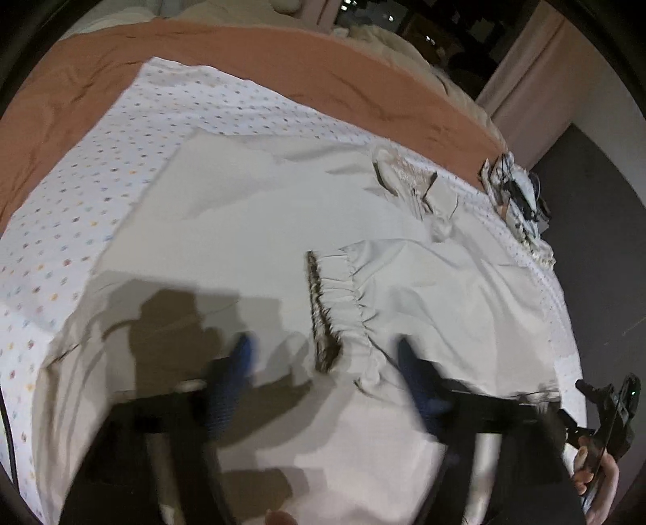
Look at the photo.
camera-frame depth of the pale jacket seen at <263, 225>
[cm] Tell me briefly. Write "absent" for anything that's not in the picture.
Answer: The depth is 23.6 centimetres.
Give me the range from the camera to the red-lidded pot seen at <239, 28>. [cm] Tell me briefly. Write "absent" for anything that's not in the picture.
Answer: absent
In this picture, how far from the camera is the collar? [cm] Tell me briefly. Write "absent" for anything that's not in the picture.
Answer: It's 40.3 centimetres away.
